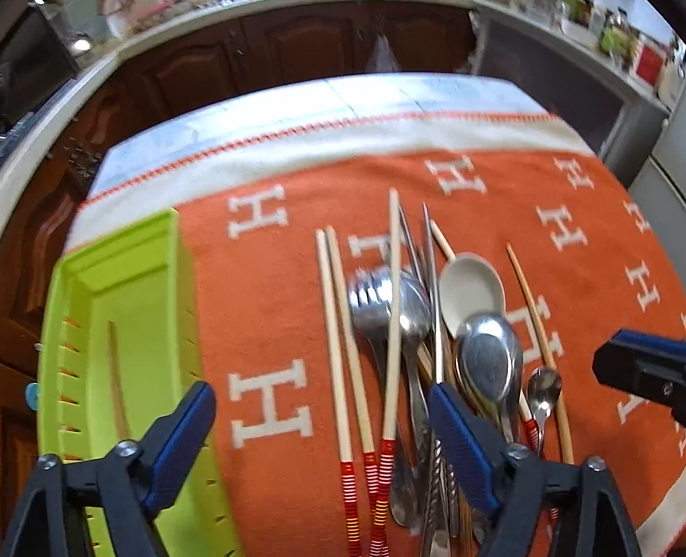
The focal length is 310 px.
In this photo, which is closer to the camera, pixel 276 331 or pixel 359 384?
pixel 359 384

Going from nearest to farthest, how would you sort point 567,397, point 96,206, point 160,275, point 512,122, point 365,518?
point 365,518 → point 567,397 → point 160,275 → point 96,206 → point 512,122

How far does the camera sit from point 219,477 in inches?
5.26

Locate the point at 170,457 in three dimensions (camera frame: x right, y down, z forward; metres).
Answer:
(-0.047, 0.049, 0.065)

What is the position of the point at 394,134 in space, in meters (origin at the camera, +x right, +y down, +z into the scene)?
(0.054, -0.146, 0.286)

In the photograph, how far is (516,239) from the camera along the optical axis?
0.22 m

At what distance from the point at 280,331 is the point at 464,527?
6.34 inches

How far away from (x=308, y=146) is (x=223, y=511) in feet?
0.97

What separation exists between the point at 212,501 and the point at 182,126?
0.42 m

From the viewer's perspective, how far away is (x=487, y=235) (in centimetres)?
21.8

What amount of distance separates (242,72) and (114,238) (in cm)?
79.6

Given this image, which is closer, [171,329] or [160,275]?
[171,329]

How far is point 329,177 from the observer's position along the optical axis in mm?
253

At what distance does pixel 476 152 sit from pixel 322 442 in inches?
11.34

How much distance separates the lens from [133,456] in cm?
5.7

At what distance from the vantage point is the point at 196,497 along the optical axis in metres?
0.10

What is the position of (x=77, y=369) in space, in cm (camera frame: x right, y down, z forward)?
(-19.1, 6.2, 15.4)

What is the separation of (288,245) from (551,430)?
0.22 meters

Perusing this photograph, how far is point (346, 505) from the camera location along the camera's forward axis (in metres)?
0.13

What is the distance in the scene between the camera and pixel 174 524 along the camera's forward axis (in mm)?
118

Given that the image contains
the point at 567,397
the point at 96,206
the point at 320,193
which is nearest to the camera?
the point at 567,397

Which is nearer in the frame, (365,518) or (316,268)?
(365,518)

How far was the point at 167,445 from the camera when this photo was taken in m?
0.07
